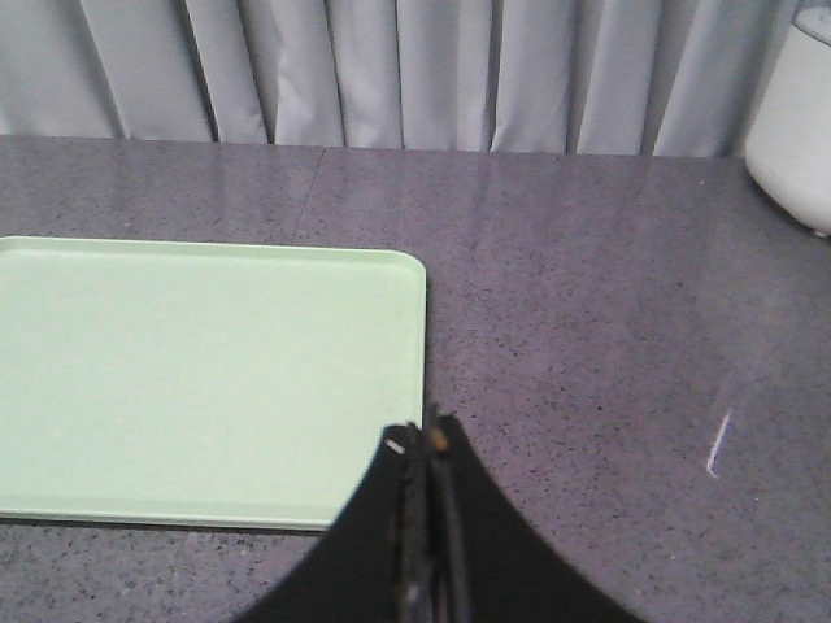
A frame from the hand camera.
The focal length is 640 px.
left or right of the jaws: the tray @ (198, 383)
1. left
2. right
1.
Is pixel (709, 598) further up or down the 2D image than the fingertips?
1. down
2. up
1.
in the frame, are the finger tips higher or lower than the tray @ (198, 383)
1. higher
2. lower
2.
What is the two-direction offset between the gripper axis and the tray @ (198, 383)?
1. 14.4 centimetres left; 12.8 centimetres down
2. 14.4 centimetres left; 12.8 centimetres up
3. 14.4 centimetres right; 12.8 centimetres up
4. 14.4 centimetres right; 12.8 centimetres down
1.
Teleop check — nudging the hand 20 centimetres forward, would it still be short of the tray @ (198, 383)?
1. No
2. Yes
2.
